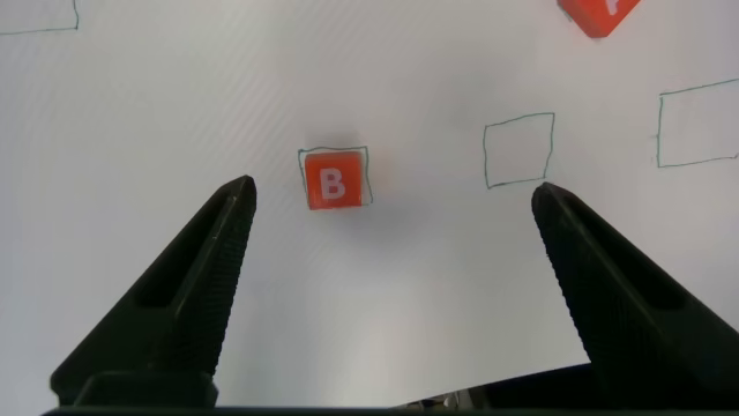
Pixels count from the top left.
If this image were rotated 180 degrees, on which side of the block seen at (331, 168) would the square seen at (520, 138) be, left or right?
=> left
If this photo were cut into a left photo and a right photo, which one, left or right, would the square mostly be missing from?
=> left
